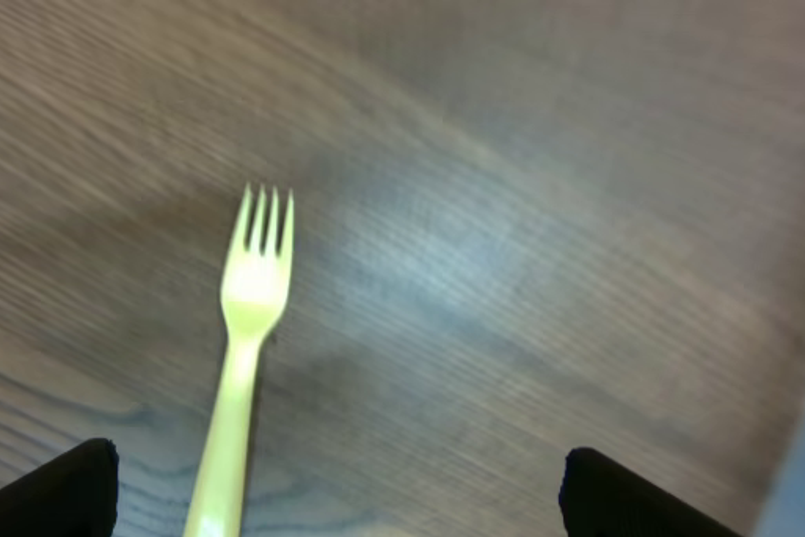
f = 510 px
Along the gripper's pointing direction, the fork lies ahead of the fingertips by 11.1 cm.
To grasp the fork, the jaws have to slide left.
